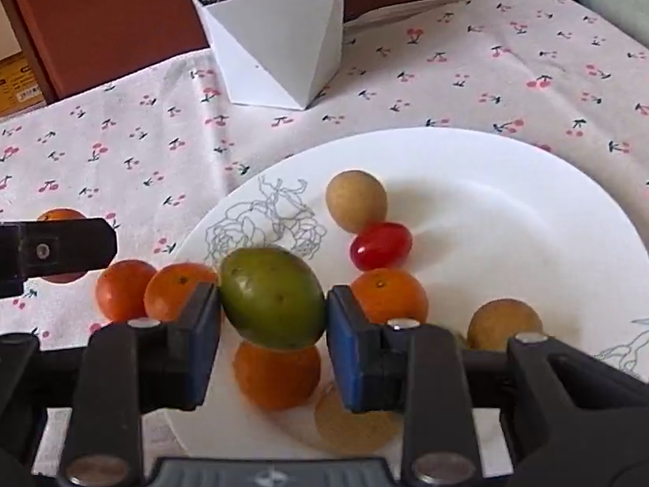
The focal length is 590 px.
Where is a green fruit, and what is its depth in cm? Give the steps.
Pixel: (270, 292)
Opposite edges: (272, 247), (272, 348)
Apparent span = 348 − 247 = 101 px
Actual span ≈ 2.5 cm
Depth = focal length × actual span / apparent span = 590 × 2.5 / 101 = 14.6 cm
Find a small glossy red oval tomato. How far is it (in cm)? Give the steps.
Pixel: (380, 247)
Opposite edges: (349, 251), (412, 240)
Apparent span = √((412 − 349)² + (251 − 240)²) = 64 px
Actual span ≈ 2.7 cm
Depth = focal length × actual span / apparent span = 590 × 2.7 / 64 = 24.9 cm
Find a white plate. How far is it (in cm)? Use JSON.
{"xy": [503, 218], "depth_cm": 25.3}
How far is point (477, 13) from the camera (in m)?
0.420
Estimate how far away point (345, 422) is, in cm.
17.5
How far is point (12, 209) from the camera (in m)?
0.350
